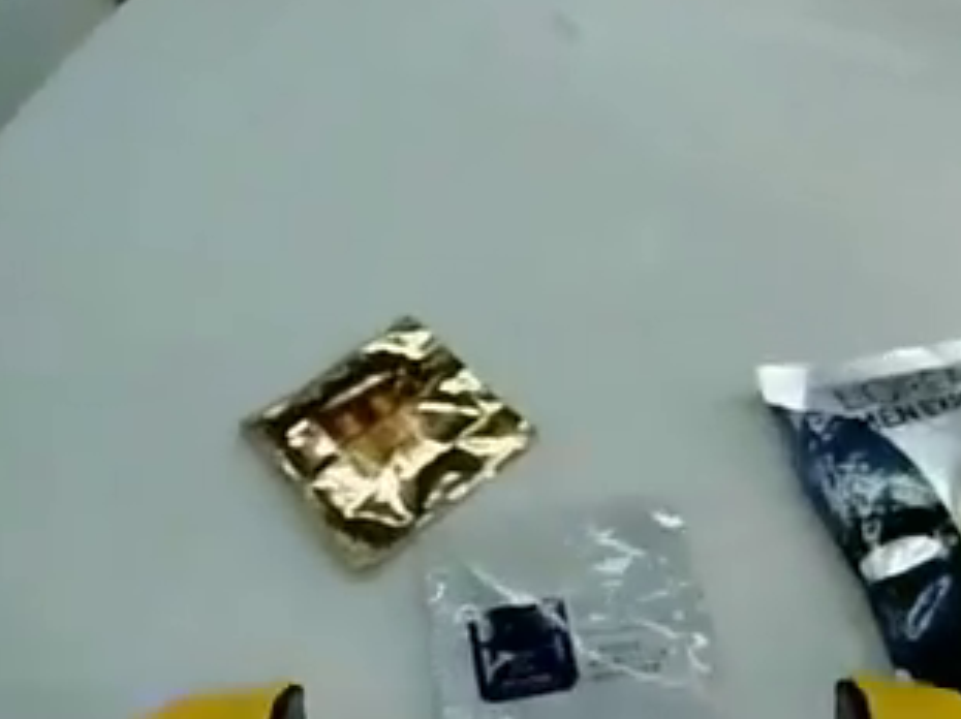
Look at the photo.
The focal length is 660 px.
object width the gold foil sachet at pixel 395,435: 0.059m
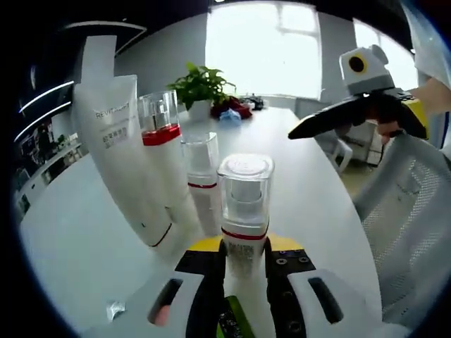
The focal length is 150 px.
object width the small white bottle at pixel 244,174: 0.028m
